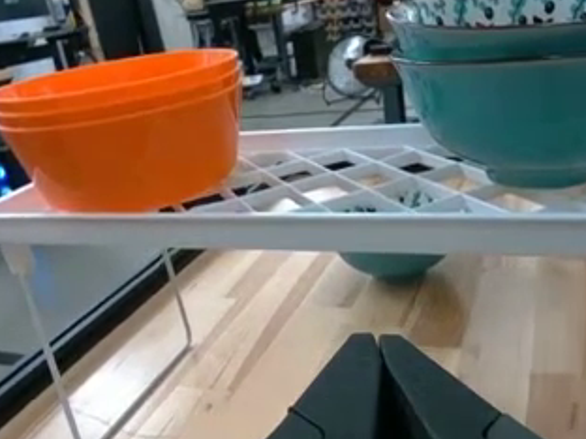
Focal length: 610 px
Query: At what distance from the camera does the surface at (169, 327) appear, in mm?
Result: 478 millimetres
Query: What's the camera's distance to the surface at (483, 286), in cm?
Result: 45.9 centimetres
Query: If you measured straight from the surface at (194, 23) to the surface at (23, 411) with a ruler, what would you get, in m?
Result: 4.934 metres
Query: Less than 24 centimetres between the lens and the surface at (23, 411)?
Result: no
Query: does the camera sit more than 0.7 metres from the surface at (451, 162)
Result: no
